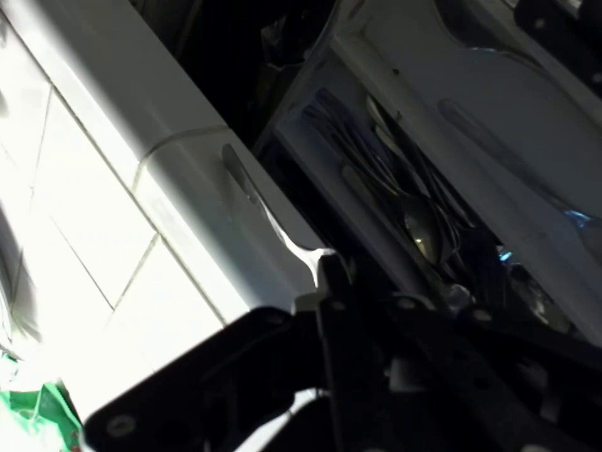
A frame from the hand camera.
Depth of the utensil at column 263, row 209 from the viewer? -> About 22.5 centimetres.
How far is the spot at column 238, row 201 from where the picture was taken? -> About 23.3 centimetres.
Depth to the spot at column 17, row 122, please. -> About 30.9 centimetres.
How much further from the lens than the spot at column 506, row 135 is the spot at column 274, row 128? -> About 6.0 centimetres.
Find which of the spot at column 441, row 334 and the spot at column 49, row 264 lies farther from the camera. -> The spot at column 49, row 264.
